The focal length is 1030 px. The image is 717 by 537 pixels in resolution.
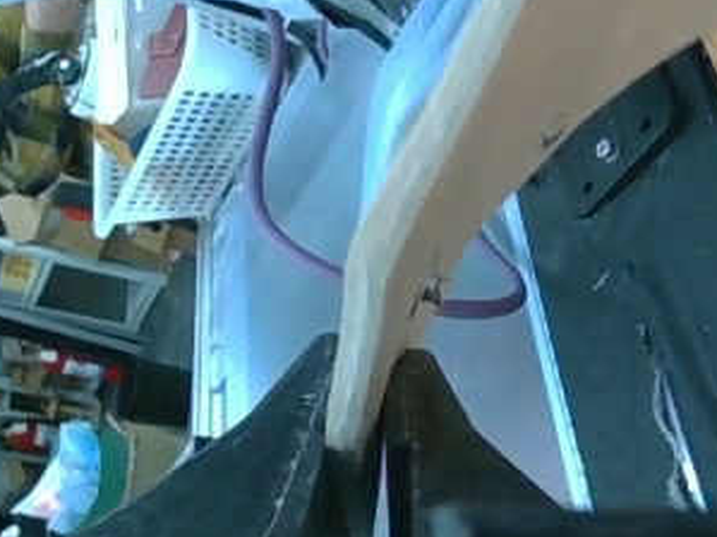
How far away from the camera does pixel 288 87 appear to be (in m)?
0.881

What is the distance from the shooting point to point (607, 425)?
40.3 centimetres

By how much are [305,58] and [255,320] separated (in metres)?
0.225

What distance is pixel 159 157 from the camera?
885mm

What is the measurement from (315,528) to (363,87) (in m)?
0.657

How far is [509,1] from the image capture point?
109 mm

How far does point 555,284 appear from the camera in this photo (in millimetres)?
455

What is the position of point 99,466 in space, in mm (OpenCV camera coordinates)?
(-672, 515, 2749)

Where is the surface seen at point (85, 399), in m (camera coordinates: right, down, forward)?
(-1.134, 0.542, 4.390)

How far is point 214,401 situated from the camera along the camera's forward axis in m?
0.863

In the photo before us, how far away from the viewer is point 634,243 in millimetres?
414

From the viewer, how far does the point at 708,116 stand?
1.287ft

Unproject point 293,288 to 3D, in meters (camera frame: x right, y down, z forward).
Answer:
(-0.046, 0.014, 0.770)

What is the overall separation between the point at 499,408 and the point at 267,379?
324 mm

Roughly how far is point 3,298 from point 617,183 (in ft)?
13.604

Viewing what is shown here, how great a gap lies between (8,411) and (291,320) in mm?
3898

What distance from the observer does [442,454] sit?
99mm
